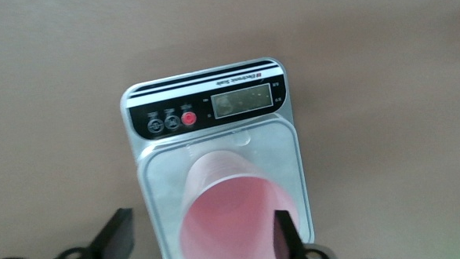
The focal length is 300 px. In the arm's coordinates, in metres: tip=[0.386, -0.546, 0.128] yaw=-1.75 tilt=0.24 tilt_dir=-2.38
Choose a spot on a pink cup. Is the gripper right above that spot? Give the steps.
Pink cup: at (231, 202)
Going straight down, the gripper lands at: (194, 186)
Error right in the picture ≈ 0.040 m
Error up in the picture ≈ -0.056 m
Picture right, in the arm's axes = (cos(yaw), sin(yaw)) = (cos(-1.75), sin(-1.75)) = (-0.178, -0.984)
Picture up, in the arm's axes = (-sin(yaw), cos(yaw)) = (0.984, -0.178)
Move = error right × picture right + error up × picture up = 0.040 × (-0.178, -0.984) + (-0.056) × (0.984, -0.178) = (-0.062, -0.029) m
Target = tip + move = (0.386, -0.546) + (-0.062, -0.029) = (0.324, -0.575) m
Distance to move = √((-0.062)² + (-0.029)²) = 0.068 m
Lined up (within 0.02 m)? 0.068 ≥ 0.02, so no
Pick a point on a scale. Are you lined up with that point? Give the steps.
Scale: at (212, 134)
Going straight down, the gripper lands at: (194, 186)
Error right in the picture ≈ 0.023 m
Error up in the picture ≈ 0.013 m
Picture right, in the arm's axes = (cos(yaw), sin(yaw)) = (cos(-1.75), sin(-1.75)) = (-0.178, -0.984)
Picture up, in the arm's axes = (-sin(yaw), cos(yaw)) = (0.984, -0.178)
Move = error right × picture right + error up × picture up = 0.023 × (-0.178, -0.984) + 0.013 × (0.984, -0.178) = (0.009, -0.025) m
Target = tip + move = (0.386, -0.546) + (0.009, -0.025) = (0.395, -0.571) m
Distance to move = √(0.009² + (-0.025)²) = 0.027 m
Lined up (within 0.02 m)? 0.027 ≥ 0.02, so no
